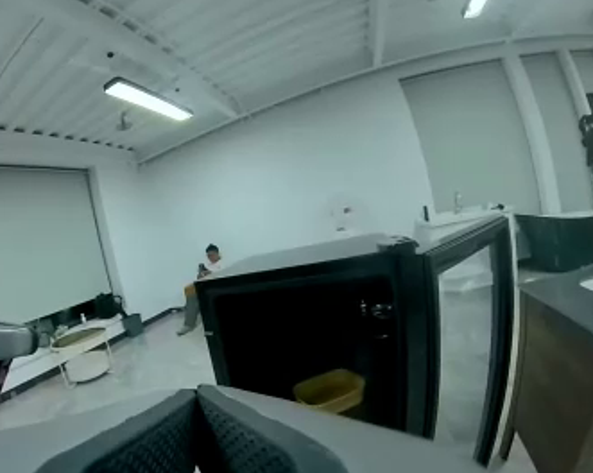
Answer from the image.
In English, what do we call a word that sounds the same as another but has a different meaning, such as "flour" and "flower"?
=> It is called a homophone.
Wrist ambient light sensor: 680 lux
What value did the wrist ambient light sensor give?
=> 680 lux
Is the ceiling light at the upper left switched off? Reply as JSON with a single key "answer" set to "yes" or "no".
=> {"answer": "no"}
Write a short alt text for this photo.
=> A robot gripper faces a black box-shaped appliance in a white-walled room, with a person seated in the background.
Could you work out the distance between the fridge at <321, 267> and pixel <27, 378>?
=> about 3.39m
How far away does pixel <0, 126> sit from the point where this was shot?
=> about 1.68m
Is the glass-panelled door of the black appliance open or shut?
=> Open
